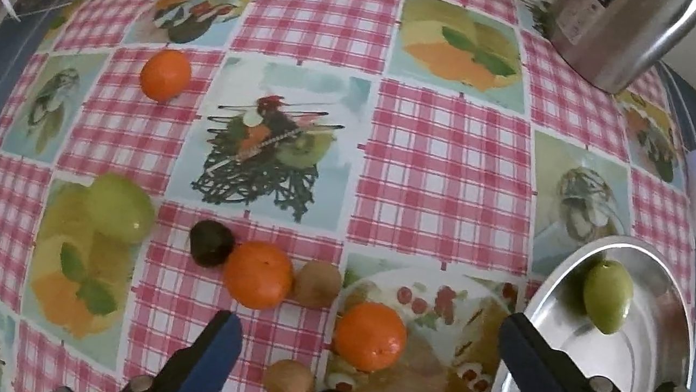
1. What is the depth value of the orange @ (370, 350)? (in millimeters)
149 mm
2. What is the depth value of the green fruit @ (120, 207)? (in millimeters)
145 mm
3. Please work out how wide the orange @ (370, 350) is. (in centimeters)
3.5 cm
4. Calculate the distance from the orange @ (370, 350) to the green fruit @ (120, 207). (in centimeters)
15.3 cm
